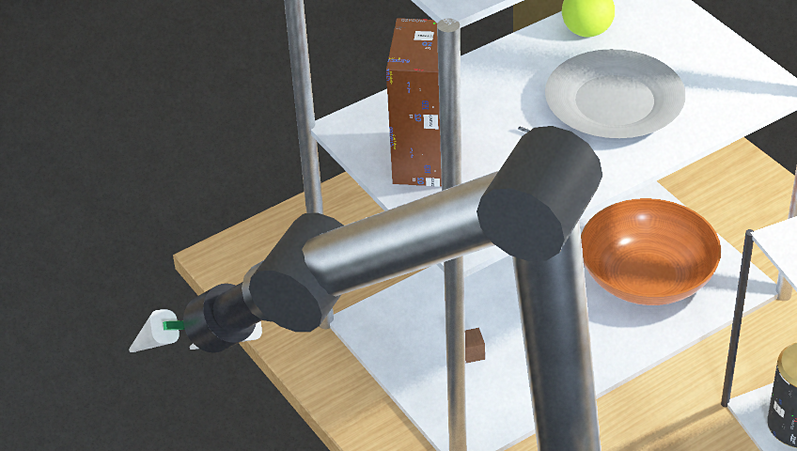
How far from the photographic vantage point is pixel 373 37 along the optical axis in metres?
3.919

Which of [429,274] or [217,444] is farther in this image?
[217,444]

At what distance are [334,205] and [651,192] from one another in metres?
0.426

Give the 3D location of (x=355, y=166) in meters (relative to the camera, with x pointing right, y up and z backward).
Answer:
(-0.047, 0.064, -1.847)

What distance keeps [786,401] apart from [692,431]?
5.00 inches

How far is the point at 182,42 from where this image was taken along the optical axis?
393.2cm

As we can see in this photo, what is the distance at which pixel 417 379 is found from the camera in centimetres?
204.4

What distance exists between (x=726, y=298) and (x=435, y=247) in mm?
799

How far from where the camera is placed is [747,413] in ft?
6.528

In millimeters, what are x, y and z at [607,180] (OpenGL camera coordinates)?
(224, 48, -1815)

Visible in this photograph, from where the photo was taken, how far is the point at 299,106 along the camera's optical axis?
6.138 feet

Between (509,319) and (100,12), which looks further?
(100,12)

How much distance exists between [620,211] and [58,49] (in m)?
2.090

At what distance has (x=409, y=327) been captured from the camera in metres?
2.106

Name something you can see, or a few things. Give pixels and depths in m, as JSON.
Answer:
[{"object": "bowl", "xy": [650, 251], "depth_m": 2.179}, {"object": "plate", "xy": [615, 93], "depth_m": 1.913}]

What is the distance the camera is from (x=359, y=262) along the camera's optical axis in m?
1.478

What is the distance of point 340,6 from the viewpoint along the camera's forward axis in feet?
13.157

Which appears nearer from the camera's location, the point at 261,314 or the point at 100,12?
the point at 261,314
